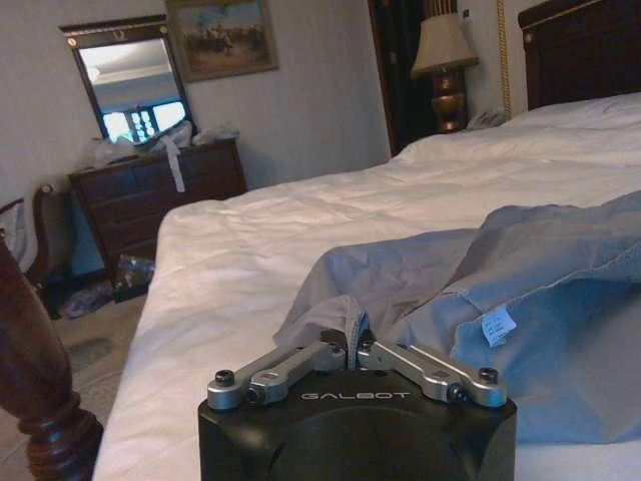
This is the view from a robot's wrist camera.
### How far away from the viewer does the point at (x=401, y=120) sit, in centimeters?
380.7 cm

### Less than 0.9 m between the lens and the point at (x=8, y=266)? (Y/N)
Y

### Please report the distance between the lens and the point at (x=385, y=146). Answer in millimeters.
4010 mm

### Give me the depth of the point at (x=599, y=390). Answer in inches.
10.1 in

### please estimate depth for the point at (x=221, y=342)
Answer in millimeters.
450 mm

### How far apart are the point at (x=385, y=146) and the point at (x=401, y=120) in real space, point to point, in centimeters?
31.2 cm

